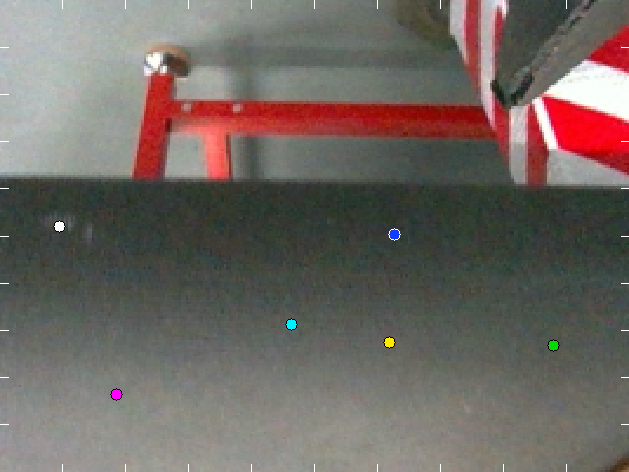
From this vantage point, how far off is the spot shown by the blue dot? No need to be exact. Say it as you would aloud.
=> Twenty-six centimetres
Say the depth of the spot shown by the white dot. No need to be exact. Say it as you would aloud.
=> Twenty-six centimetres
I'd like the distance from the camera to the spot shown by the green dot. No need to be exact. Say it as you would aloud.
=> Twenty-five centimetres
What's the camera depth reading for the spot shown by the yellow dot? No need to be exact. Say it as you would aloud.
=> Twenty-four centimetres
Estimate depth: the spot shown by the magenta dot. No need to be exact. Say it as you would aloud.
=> Twenty-four centimetres
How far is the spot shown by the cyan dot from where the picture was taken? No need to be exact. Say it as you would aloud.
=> Twenty-three centimetres
